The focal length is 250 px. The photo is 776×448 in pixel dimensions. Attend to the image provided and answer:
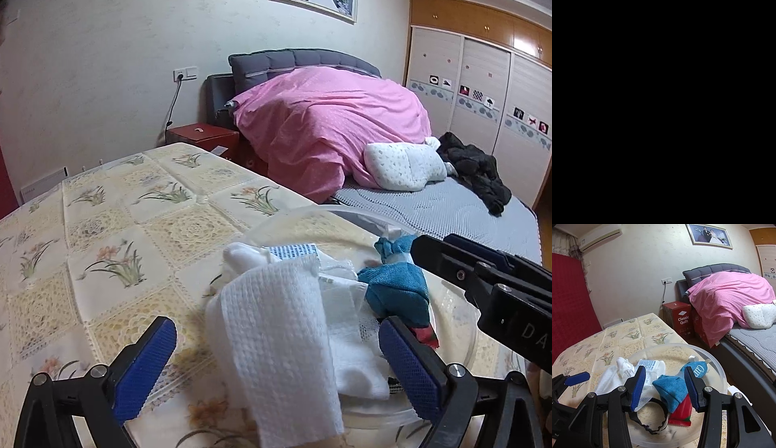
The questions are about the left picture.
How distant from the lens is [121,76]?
1.153 m

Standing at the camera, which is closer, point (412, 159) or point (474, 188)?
point (412, 159)

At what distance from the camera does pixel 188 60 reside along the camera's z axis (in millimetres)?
1369

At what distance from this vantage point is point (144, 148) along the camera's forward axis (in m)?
1.504

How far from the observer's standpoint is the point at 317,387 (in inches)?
3.72

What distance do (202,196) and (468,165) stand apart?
170.2 centimetres

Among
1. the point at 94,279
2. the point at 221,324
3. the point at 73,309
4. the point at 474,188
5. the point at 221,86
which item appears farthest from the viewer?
the point at 221,86

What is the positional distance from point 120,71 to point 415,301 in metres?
1.801

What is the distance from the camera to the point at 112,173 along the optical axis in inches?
15.54

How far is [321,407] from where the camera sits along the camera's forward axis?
0.090 m

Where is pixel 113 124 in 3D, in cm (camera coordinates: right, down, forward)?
(-105.5, -68.5, 128.3)

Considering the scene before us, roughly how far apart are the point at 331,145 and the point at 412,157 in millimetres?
473

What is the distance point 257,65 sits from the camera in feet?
4.723

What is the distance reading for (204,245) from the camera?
0.254 metres

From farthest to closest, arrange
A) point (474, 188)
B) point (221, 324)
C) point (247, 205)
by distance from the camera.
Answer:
1. point (474, 188)
2. point (247, 205)
3. point (221, 324)

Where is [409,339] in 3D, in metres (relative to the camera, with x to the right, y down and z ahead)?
(0.053, 0.044, 0.080)

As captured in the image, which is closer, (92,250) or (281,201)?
(92,250)

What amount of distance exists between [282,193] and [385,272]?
212mm

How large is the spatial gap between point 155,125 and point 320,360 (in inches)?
70.04

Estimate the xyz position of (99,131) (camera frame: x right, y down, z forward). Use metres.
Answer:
(-1.139, -0.634, 1.239)

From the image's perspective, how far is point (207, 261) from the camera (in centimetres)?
23.5

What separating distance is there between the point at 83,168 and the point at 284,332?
1795 millimetres

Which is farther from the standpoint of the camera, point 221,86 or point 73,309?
point 221,86
